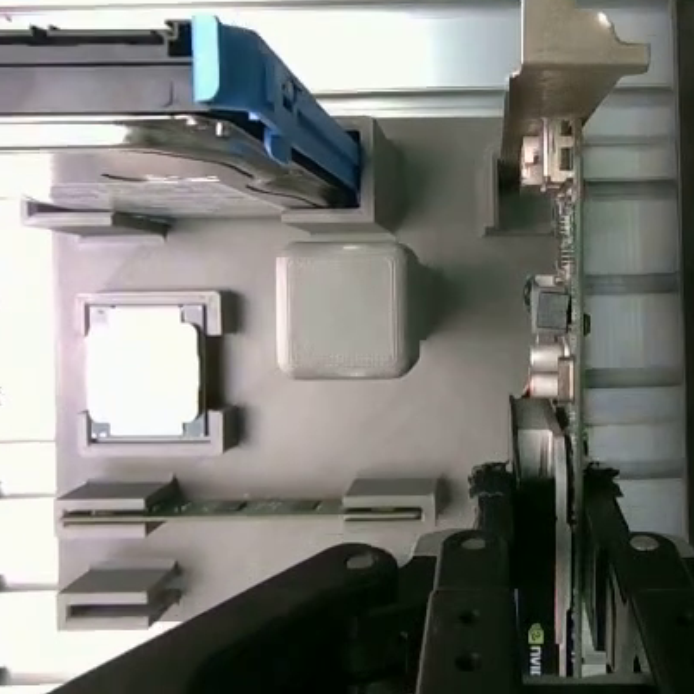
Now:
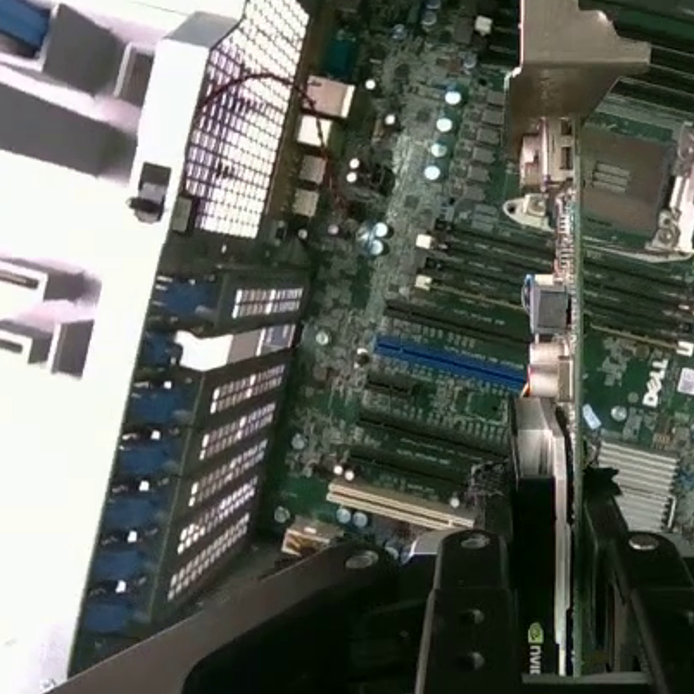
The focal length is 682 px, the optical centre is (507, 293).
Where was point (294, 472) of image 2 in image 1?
out of view
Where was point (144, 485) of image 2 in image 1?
out of view
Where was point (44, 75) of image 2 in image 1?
[368, 223]
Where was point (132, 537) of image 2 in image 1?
out of view
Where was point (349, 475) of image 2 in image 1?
out of view
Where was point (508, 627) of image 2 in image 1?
on the gripper
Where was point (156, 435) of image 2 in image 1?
out of view
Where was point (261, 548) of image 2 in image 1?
out of view
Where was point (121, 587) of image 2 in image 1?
out of view
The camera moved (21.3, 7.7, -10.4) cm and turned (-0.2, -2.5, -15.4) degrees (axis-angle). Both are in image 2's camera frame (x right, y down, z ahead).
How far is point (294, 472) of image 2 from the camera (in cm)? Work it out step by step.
Same point in image 1: out of view, so can't triangulate
Depth ≈ 37.4 cm
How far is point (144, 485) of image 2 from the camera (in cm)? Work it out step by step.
Same point in image 1: out of view, so can't triangulate
Depth ≈ 26.4 cm
